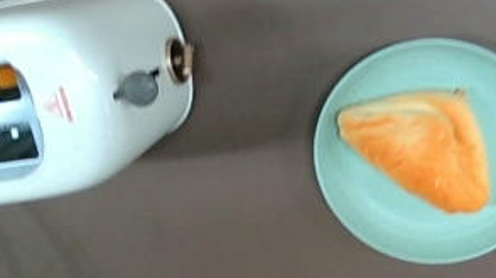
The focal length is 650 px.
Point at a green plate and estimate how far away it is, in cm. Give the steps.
Position in the image: (388, 218)
Opposite edges: (434, 39), (434, 263)
Apparent size = 263 - 39 = 224 px
Actual size ≈ 19.9 cm
Distance from the camera = focal length × actual size / apparent size = 650 × 19.9 / 224 = 57.7 cm
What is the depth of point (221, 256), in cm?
62.3
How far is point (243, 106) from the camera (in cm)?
58.1
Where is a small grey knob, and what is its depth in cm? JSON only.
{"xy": [137, 90], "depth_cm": 43.0}
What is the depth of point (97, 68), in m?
0.424
